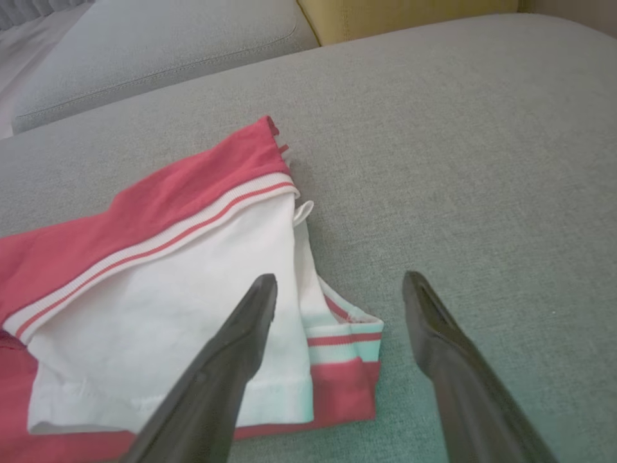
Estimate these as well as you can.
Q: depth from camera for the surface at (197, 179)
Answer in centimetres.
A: Maybe 19.8 cm.
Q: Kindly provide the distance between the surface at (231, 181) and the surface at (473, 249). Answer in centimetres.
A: The distance is about 14.1 cm.
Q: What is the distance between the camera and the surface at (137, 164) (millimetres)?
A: 266 mm or so.
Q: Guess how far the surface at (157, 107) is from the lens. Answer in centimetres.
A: It's roughly 34.1 cm from the lens.
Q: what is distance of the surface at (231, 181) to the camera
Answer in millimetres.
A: I'd estimate 191 mm.
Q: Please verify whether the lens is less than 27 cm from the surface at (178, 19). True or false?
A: False.
